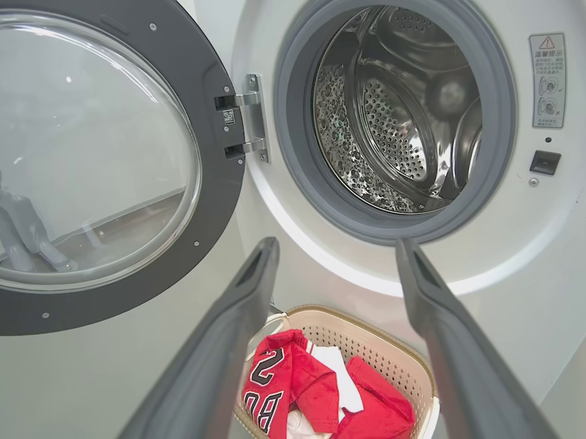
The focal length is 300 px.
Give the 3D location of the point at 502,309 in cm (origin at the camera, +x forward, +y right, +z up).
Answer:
(31.4, 23.5, -10.2)

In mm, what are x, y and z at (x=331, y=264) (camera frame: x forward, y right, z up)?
(480, 61, -74)

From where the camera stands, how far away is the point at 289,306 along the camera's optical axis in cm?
61.3

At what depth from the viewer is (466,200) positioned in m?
0.30

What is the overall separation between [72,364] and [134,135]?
1.892 feet

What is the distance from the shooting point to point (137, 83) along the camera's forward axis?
1.124 ft

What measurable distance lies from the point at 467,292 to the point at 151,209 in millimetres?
396

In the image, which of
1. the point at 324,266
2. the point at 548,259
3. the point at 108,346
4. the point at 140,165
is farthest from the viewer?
the point at 108,346

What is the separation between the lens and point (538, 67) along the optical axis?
8.61 inches

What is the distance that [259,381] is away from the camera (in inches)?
17.39

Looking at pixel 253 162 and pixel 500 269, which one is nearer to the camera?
pixel 500 269

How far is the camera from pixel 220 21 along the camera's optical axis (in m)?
0.39

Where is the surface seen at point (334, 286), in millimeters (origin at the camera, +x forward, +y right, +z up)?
(490, 67, -110)

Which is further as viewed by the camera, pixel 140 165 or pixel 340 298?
pixel 340 298

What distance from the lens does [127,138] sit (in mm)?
353

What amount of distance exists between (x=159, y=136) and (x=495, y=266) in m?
0.41

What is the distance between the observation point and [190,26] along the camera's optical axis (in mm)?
359

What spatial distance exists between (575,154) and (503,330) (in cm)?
21.1

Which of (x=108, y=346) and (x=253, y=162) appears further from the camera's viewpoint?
(x=108, y=346)

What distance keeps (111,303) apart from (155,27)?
1.082ft

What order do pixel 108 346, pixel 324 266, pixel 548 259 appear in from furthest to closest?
pixel 108 346, pixel 324 266, pixel 548 259

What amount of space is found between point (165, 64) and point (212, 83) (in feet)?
0.19

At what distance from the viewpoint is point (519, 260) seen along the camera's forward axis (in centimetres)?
28.5
